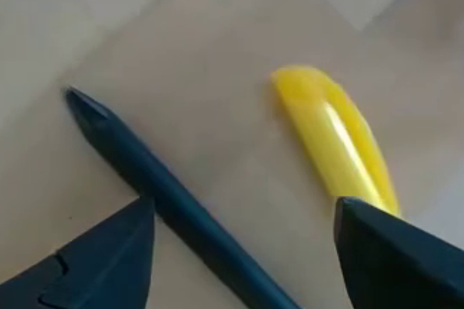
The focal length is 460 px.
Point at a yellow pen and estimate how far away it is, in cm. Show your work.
Location: (327, 119)
Edge pixels: (311, 156), (369, 127)
Apparent size = √((369 − 311)² + (156 − 127)²) = 65 px
Physical size ≈ 1.9 cm
Distance from the camera = focal length × physical size ÷ apparent size = 460 × 1.9 ÷ 65 = 13.4 cm
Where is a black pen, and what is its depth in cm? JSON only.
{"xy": [107, 133], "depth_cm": 12.2}
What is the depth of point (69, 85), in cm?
12.2
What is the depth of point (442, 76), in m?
0.14
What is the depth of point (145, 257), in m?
0.09
